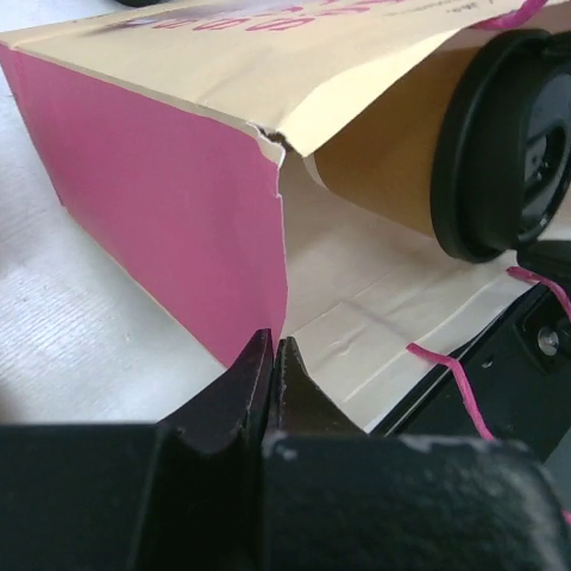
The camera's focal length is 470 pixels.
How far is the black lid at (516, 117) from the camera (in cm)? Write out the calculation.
Real size ~ 7.9 cm
Opposite edges: (478, 261), (540, 31)
Size in pixels = sqrt((540 - 478)**2 + (261 - 31)**2) = 238 px
Depth = focal length * real size / size in pixels = 470 * 7.9 / 238 = 15.6 cm
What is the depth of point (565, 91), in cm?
16.3
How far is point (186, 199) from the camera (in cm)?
13.8
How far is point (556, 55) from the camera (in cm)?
14.9
